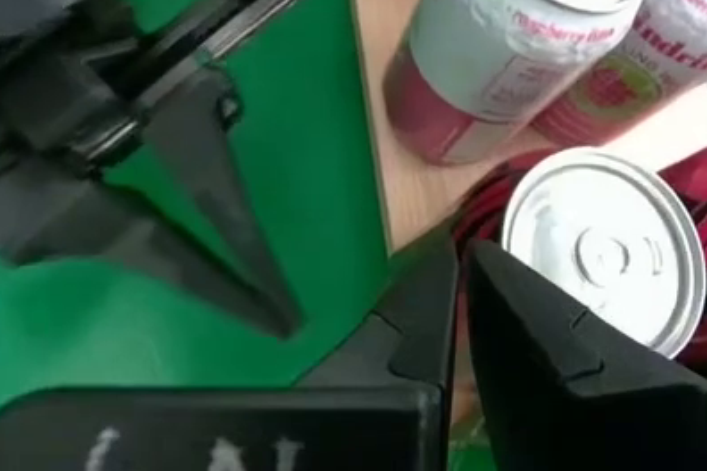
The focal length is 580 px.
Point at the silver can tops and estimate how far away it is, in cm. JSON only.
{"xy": [598, 241], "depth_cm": 13.2}
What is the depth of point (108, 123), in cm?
15.7
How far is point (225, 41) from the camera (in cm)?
17.5
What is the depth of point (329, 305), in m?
0.276
